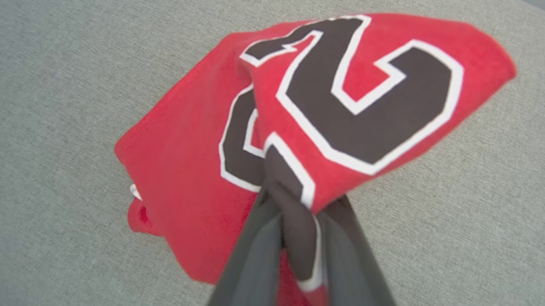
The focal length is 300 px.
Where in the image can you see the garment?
(363, 98)

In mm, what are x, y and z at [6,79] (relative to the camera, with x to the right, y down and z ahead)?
(-242, -67, 271)

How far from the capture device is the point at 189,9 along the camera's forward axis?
28.3 cm

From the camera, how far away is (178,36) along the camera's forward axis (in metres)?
0.275

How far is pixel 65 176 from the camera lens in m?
0.249

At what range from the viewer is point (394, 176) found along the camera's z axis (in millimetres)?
237

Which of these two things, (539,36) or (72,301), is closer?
(72,301)

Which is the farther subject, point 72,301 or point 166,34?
point 166,34

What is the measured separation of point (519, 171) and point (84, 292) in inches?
14.35

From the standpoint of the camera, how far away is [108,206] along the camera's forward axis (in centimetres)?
24.2

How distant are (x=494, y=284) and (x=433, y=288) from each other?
0.049m

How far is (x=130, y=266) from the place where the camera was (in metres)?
0.234

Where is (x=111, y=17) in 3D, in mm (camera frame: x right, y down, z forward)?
(-155, -130, 282)

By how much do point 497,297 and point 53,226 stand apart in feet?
1.135

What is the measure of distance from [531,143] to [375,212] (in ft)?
0.529

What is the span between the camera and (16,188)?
252 millimetres

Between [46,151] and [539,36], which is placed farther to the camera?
[539,36]

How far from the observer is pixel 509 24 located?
29.3cm
